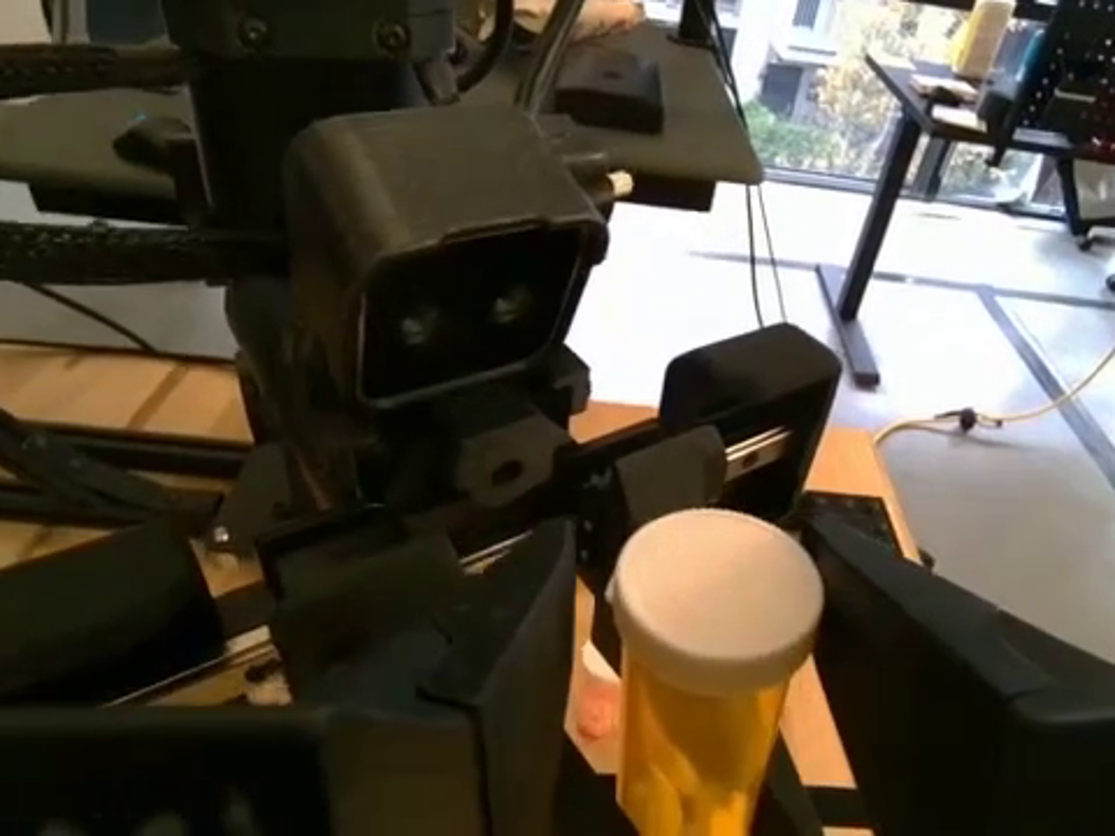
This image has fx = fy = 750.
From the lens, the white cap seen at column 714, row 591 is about 9.4 cm away.
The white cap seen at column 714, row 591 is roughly 2.5 cm across.
